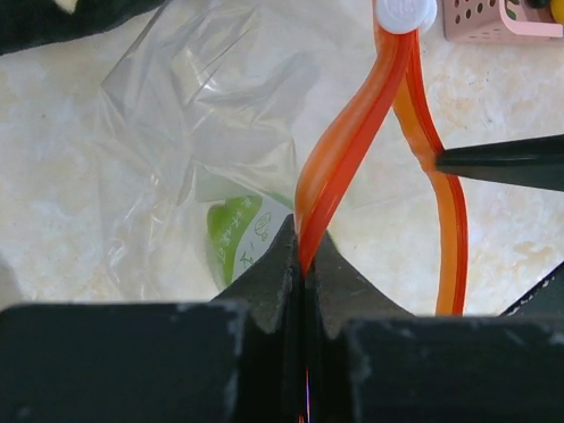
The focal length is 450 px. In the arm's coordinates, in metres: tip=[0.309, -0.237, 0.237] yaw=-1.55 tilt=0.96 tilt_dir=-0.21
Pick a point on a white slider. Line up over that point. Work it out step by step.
White slider: pixel (407, 6)
Where the gripper would land: (226, 208)
Error right in the image ≈ 0.017 m
Error up in the image ≈ 0.062 m
Image right, in the arm's axes = (cos(yaw), sin(yaw)) = (cos(-1.55), sin(-1.55)) = (0.021, -1.000)
Image up, in the arm's axes = (-sin(yaw), cos(yaw)) = (1.000, 0.021)
Move = error right · image right + error up · image up = 0.017 · (0.021, -1.000) + 0.062 · (1.000, 0.021) = (0.062, -0.016) m
Goal = tip + move = (0.309, -0.237) + (0.062, -0.016) = (0.371, -0.253) m
Distance to move = √(0.062² + (-0.016)²) = 0.064 m
Lined up to begin with (within 0.02 m)? 0.064 ≥ 0.02, so no
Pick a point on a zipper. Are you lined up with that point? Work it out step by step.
Zipper: pixel (359, 115)
Where the gripper would land: (226, 208)
Error right in the image ≈ 0.004 m
Error up in the image ≈ 0.032 m
Image right, in the arm's axes = (cos(yaw), sin(yaw)) = (cos(-1.55), sin(-1.55)) = (0.021, -1.000)
Image up, in the arm's axes = (-sin(yaw), cos(yaw)) = (1.000, 0.021)
Move = error right · image right + error up · image up = 0.004 · (0.021, -1.000) + 0.032 · (1.000, 0.021) = (0.032, -0.003) m
Goal = tip + move = (0.309, -0.237) + (0.032, -0.003) = (0.341, -0.240) m
Distance to move = √(0.032² + (-0.003)²) = 0.032 m
Lined up (within 0.02 m)? 0.032 ≥ 0.02, so no
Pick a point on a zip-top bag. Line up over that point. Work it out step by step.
Zip-top bag: pixel (196, 91)
Where the gripper would land: (226, 208)
Error right in the image ≈ -0.025 m
Error up in the image ≈ 0.093 m
Image right, in the arm's axes = (cos(yaw), sin(yaw)) = (cos(-1.55), sin(-1.55)) = (0.021, -1.000)
Image up, in the arm's axes = (-sin(yaw), cos(yaw)) = (1.000, 0.021)
Move = error right · image right + error up · image up = -0.025 · (0.021, -1.000) + 0.093 · (1.000, 0.021) = (0.092, 0.027) m
Goal = tip + move = (0.309, -0.237) + (0.092, 0.027) = (0.401, -0.210) m
Distance to move = √(0.092² + 0.027²) = 0.096 m
Lined up to begin with (within 0.02 m)? 0.096 ≥ 0.02, so no
